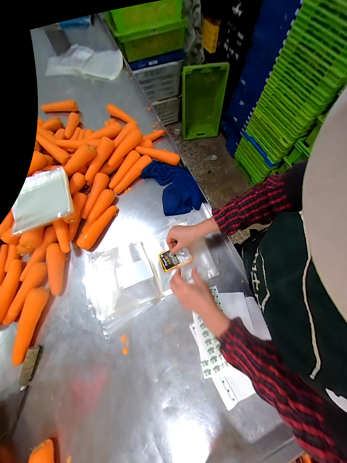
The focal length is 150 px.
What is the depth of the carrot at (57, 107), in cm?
79.0
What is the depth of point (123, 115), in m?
0.760
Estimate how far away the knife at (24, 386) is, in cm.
41.9
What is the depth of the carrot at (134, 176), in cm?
64.1
